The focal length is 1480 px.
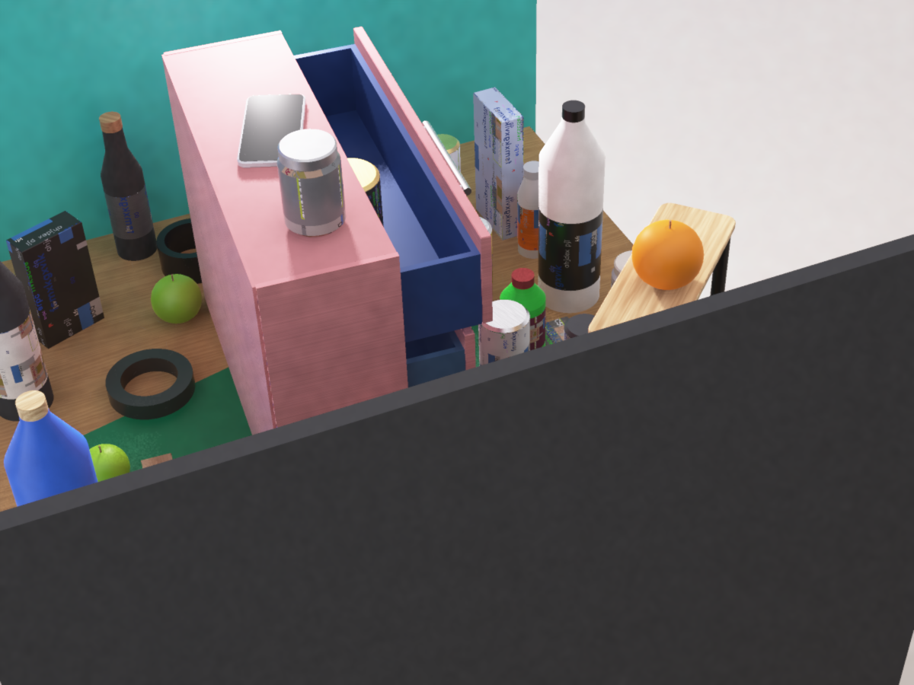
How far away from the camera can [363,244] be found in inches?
61.50

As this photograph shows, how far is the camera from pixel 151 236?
2.21m

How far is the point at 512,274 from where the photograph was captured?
195.5 centimetres

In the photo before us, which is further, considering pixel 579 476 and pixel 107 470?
pixel 107 470

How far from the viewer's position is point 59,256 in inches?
78.75

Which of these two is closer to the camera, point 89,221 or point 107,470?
point 107,470

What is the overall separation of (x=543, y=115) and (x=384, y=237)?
2400 mm

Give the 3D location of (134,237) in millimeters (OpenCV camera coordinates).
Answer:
(-475, -155, 2184)

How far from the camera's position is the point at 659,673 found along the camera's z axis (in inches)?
63.64

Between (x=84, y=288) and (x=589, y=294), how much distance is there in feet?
2.31

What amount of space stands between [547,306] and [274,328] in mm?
637

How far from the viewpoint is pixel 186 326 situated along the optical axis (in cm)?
209.1

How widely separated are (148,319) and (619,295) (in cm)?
76.0

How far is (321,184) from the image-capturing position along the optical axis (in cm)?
152.8

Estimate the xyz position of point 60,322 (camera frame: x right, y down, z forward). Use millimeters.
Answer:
(-549, -28, 2055)

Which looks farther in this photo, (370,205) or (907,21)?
(907,21)

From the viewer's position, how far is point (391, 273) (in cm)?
155.6
